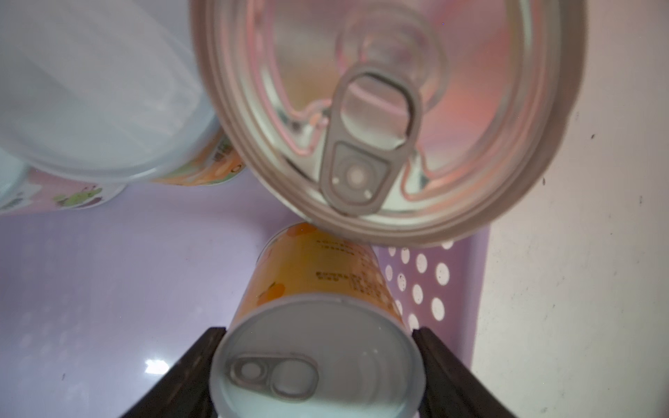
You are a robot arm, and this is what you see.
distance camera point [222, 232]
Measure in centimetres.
15
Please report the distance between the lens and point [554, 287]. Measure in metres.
0.20
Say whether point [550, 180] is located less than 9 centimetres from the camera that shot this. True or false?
false
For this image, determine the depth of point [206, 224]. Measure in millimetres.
152
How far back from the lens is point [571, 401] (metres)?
0.21
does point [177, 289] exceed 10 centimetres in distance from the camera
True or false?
true
